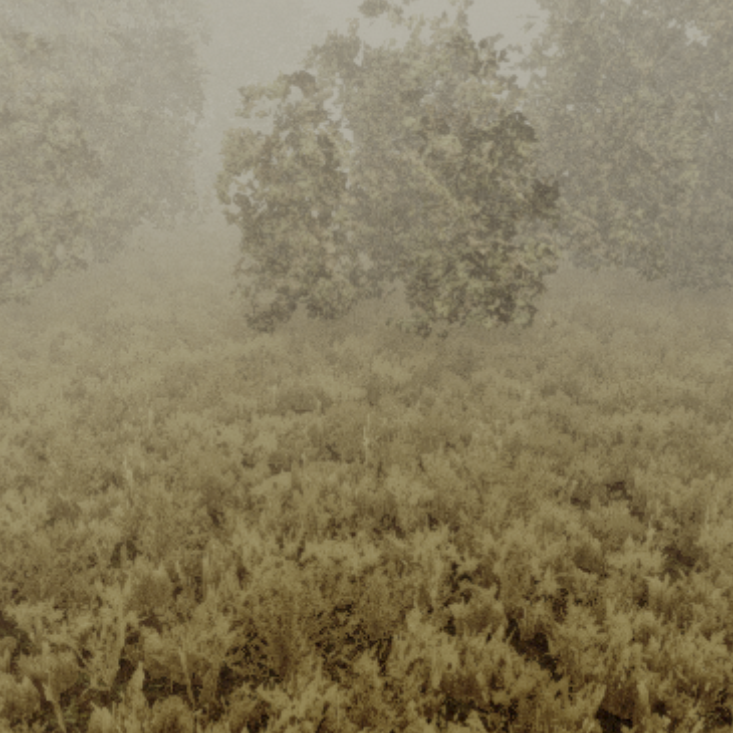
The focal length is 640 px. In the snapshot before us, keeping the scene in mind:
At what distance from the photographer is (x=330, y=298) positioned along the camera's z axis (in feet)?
33.5

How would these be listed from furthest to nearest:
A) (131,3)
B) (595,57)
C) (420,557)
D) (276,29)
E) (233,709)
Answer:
(276,29) → (131,3) → (595,57) → (420,557) → (233,709)

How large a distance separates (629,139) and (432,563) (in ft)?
30.6

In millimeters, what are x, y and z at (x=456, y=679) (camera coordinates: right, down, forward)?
(565, 2015, 4291)

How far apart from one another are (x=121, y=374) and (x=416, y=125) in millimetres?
5129

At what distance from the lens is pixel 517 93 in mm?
10432

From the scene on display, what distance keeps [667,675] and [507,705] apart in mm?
1259

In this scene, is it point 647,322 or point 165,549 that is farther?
point 647,322

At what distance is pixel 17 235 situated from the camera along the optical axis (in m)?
10.1

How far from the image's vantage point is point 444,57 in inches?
314

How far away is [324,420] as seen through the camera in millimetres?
7341

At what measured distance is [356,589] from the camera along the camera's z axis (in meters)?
4.86

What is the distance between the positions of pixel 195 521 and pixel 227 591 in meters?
0.96

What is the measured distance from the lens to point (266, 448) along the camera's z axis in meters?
6.71

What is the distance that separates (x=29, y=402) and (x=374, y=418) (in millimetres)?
3834

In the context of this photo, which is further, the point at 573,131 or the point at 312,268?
the point at 573,131

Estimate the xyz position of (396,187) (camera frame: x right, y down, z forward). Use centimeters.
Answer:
(50, -318, 1131)

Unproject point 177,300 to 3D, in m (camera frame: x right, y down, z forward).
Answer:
(-3.61, -1.27, 11.93)

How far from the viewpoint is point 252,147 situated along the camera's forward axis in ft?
28.5

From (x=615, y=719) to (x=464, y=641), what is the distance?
1.00 meters

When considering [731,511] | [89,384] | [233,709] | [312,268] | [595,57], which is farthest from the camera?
[595,57]

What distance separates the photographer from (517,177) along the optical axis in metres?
8.97

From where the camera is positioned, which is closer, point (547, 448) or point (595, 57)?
point (547, 448)
